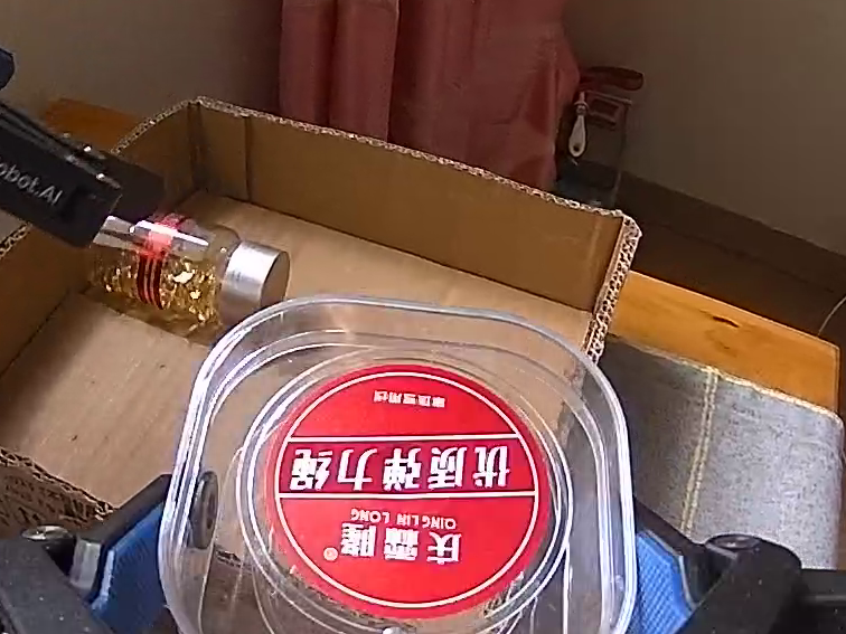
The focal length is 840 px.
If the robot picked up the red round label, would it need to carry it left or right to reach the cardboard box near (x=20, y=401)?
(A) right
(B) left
B
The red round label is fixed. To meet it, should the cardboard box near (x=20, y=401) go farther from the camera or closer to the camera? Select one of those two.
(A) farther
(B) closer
B
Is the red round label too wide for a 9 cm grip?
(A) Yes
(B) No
B
